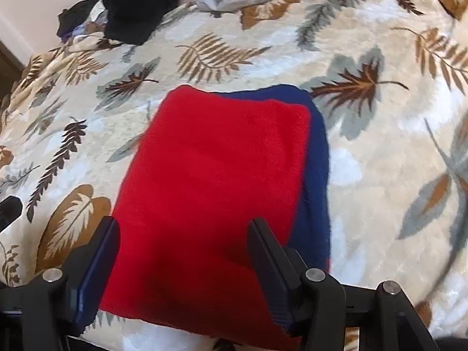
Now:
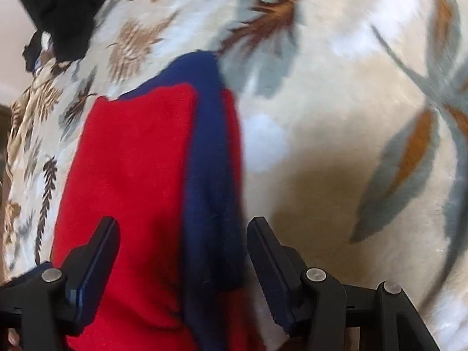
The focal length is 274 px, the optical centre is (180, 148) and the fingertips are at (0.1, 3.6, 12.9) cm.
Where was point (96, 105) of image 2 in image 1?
[183, 90]
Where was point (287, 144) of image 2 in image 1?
[361, 172]
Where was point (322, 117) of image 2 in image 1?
[386, 161]
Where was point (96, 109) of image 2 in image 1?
[183, 93]
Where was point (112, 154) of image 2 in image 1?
[205, 136]
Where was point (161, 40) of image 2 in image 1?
[249, 63]
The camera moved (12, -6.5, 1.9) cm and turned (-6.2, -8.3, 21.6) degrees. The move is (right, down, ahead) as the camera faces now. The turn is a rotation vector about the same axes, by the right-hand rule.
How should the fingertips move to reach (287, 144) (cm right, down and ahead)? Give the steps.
Match in image 1: (361, 172)
Lens distortion: too large to triangulate
Depth by eye ≈ 16.3 cm
Right of the camera ≈ 6.8 cm
Down from the camera ≈ -0.2 cm
From the fingertips = (right, down, depth) - fingertips = (6.8, -0.2, 16.3) - (0.1, 3.6, 12.9) = (6.7, -3.8, 3.4) cm
Between the fingers? no
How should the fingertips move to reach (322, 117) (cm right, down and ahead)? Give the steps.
Match in image 1: (386, 161)
Lens distortion: too large to triangulate
Depth by eye ≈ 14.9 cm
Right of the camera ≈ 8.6 cm
Down from the camera ≈ -1.9 cm
From the fingertips = (right, down, depth) - fingertips = (8.6, -1.9, 14.9) - (0.1, 3.6, 12.9) = (8.5, -5.5, 2.0) cm
Between the fingers? no
